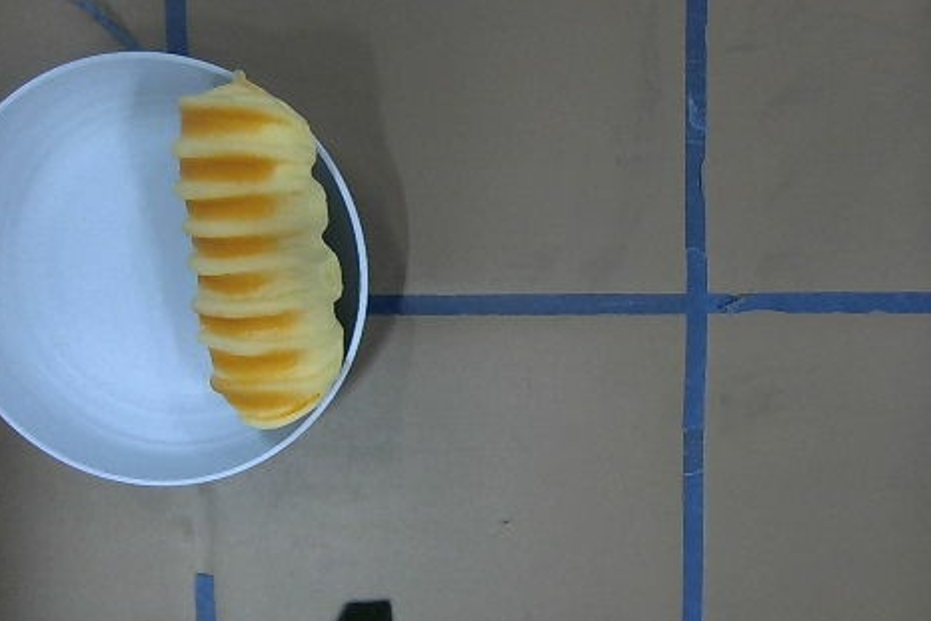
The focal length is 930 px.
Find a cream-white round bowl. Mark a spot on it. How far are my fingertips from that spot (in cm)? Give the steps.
Where the fingertips would meet: at (669, 615), depth ≈ 16.0 cm
Cream-white round bowl: at (80, 346), depth ≈ 45.3 cm
Ahead = object depth − fingertip depth = 45.3 − 16.0 = 29.3 cm
Right of the fingertips ≈ -26.6 cm
Down from the fingertips ≈ -2.6 cm
Distance = √(ahead² + right² + down²) = √(29.3² + (-26.6)² + (-2.6)²) = 39.7 cm
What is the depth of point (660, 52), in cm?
43.5
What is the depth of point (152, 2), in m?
0.435
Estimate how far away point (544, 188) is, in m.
0.444
